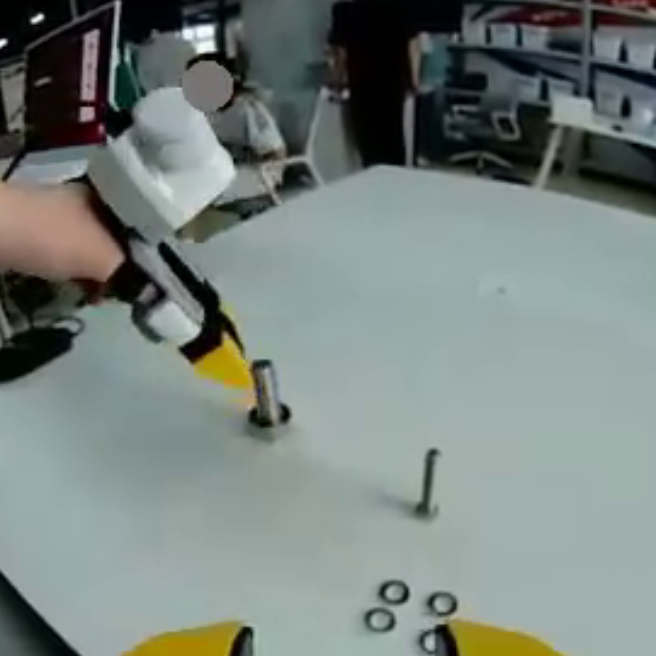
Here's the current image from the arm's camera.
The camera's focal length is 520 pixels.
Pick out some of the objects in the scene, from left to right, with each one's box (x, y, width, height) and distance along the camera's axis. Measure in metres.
- computer monitor: [22, 0, 99, 153]; 0.623 m
- metal cylinder: [253, 360, 29, 68]; 0.394 m
- white storage bin: [488, 22, 30, 24]; 3.935 m

